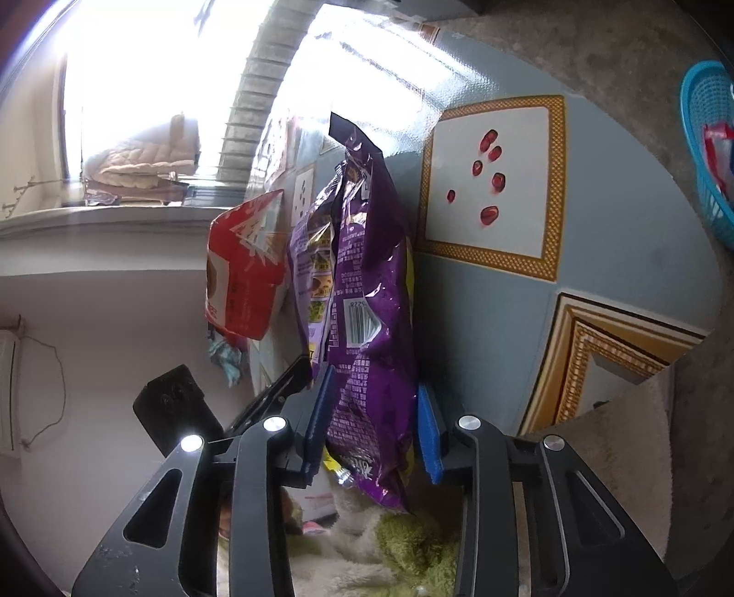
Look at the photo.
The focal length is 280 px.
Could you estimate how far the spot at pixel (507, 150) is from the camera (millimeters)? 82 mm
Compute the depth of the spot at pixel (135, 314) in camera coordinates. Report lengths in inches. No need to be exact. 43 in
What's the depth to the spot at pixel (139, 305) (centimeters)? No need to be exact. 110 cm
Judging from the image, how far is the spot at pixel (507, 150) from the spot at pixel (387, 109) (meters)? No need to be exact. 0.09 m
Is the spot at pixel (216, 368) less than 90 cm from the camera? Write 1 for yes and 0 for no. 0
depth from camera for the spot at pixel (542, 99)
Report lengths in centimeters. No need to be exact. 7 cm
